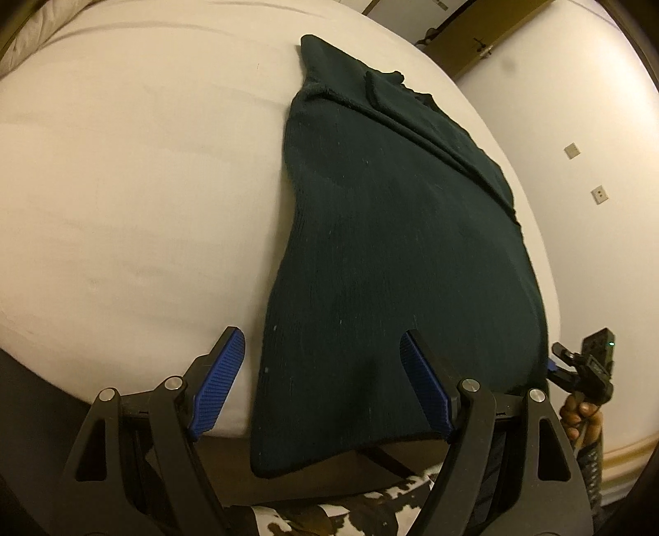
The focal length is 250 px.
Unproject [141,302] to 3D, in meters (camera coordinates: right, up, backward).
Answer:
(-0.091, -0.017, -0.101)

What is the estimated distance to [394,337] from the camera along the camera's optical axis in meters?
0.15

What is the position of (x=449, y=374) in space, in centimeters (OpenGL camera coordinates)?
(4.5, -3.8, -7.7)

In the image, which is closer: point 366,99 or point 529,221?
point 366,99

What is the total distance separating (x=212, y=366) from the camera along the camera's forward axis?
0.08m

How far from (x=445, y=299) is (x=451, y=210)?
11.3 centimetres

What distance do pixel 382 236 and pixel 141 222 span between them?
0.16 meters

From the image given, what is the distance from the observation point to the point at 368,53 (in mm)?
433

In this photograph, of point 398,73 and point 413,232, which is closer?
point 413,232

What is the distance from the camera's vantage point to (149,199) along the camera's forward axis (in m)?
0.12

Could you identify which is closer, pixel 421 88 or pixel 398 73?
pixel 398 73

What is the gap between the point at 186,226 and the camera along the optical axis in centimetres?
12.8

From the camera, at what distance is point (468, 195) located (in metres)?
0.30

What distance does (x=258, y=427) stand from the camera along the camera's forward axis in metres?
0.10

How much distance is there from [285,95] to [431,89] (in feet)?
1.82

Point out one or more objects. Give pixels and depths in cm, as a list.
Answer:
- bed (123, 185): 11.3 cm
- garment (391, 247): 18.2 cm

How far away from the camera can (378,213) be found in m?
0.19

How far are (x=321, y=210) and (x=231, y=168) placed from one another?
0.07 metres
